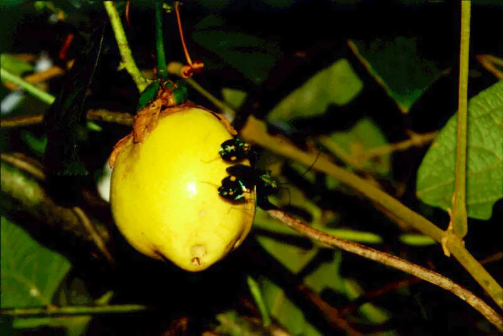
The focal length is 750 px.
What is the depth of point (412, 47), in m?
0.272
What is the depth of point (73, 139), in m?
0.234
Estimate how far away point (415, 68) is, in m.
0.263
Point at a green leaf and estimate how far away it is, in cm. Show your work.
Pixel: (320, 92)
Endpoints: (268, 120), (356, 75)
Size in the image = √((356 − 268)² + (120 − 75)²) = 99 px
Physical size ≈ 4.6 cm
Depth = focal length × physical size ÷ size in the image = 750 × 4.6 ÷ 99 = 34.8 cm
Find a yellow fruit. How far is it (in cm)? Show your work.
Pixel: (179, 193)
Endpoints: (164, 117), (194, 270)
Size in the image = √((194 − 164)² + (270 − 117)²) = 156 px
Physical size ≈ 4.5 cm
Depth = focal length × physical size ÷ size in the image = 750 × 4.5 ÷ 156 = 21.6 cm
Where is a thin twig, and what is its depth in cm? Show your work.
Pixel: (399, 146)
Endpoints: (358, 157), (437, 134)
Size in the image = √((437 − 358)² + (157 − 134)²) = 82 px
Physical size ≈ 3.9 cm
Depth = focal length × physical size ÷ size in the image = 750 × 3.9 ÷ 82 = 35.7 cm
